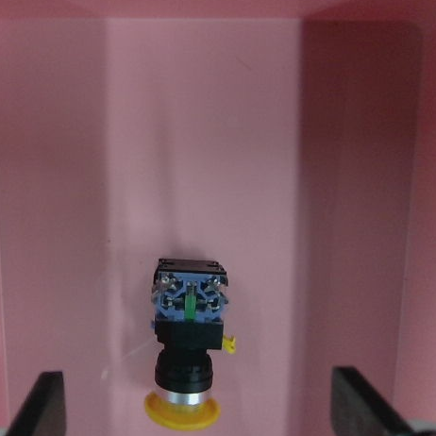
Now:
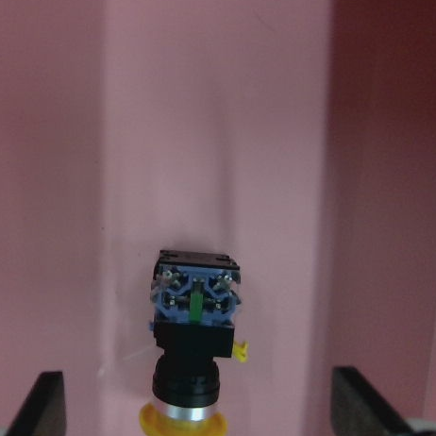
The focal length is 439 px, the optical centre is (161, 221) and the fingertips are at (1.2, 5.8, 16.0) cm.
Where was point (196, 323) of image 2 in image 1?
[191, 321]
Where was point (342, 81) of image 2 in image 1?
[311, 109]
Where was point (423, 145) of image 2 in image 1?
[385, 159]
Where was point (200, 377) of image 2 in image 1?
[195, 367]
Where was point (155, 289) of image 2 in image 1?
[155, 292]
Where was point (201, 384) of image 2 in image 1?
[196, 373]
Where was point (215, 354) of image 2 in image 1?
[208, 347]
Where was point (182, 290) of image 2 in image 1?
[178, 292]
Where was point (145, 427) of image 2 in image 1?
[150, 412]
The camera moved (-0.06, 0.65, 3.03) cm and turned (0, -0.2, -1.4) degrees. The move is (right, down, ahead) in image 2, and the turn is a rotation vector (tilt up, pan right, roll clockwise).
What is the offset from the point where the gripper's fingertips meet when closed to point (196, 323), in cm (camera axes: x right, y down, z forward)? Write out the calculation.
In image 1: (191, 321)
Lens distortion: small
Corrected for the turn = (191, 321) rotated by (0, 0.2, 1.4) degrees = (190, 322)
Parallax in x = 190 − 196 = -6 px, too small to triangulate
Estimated depth ≈ 17.4 cm
Right of the camera = (x − centre x) × depth / focal length = (196 − 161) × 17.4 / 439 = 1.4 cm
Down from the camera = (y − centre y) × depth / focal length = (323 − 221) × 17.4 / 439 = 4.0 cm
From the fingertips = (right, down, depth) − fingertips = (1.4, 4.0, 17.4) − (1.2, 5.8, 16.0) = (0.2, -1.8, 1.4) cm
Between the fingers? no
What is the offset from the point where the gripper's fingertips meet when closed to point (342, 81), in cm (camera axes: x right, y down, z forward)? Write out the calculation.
In image 1: (311, 109)
Lens distortion: small
Corrected for the turn = (311, 109) rotated by (0, 0.2, 1.4) degrees = (315, 113)
Parallax in y = 113 − 81 = 32 px
Pixels from centre = 113 − 221 = -108 px
Depth = (focal length × move down − pixels from centre × move ahead) / parallax = (439 × 0.65 − (-108) × 3.03) / 32 = (285.35 − (-327.24)) / 32 = 612.59 / 32 = 19.1 cm
Right of the camera = (x − centre x) × depth / focal length = (342 − 161) × 19.1 / 439 = 7.9 cm
Down from the camera = (y − centre y) × depth / focal length = (81 − 221) × 19.1 / 439 = -6.1 cm
From the fingertips = (right, down, depth) − fingertips = (7.9, -6.1, 19.1) − (1.2, 5.8, 16.0) = (6.7, -11.9, 3.1) cm
Between the fingers? no
